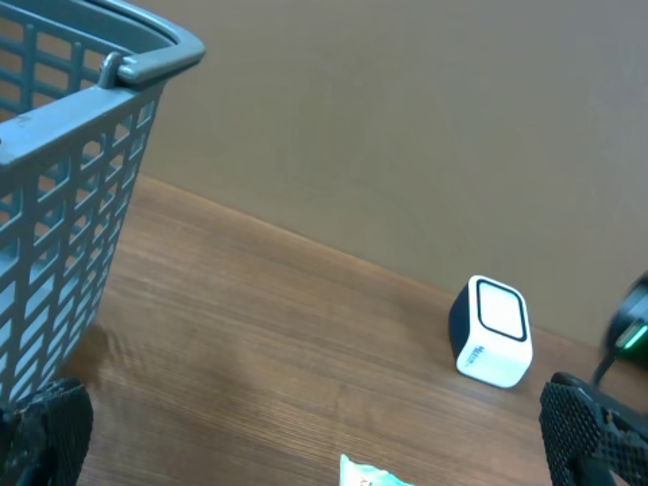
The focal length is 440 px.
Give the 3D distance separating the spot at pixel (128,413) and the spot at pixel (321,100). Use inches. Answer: About 17.6 inches
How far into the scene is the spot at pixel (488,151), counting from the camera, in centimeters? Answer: About 61.4 centimeters
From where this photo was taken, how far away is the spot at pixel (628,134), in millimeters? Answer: About 584 millimeters
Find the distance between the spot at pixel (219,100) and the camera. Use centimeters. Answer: About 62.0 centimeters
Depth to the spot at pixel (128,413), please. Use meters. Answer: About 0.355 meters
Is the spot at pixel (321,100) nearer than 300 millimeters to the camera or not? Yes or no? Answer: No
